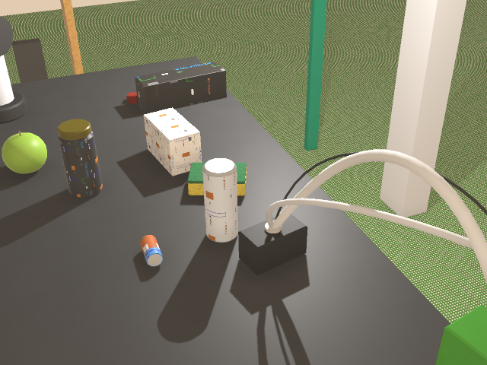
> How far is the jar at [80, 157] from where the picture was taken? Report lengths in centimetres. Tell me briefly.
101.3 centimeters, roughly.
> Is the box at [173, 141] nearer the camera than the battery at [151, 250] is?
Nope
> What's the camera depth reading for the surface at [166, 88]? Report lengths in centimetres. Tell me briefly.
Close to 134.3 centimeters.
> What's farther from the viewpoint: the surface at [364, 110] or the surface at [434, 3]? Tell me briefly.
The surface at [364, 110], I'd say.
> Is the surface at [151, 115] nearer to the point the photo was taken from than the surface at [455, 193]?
Nope
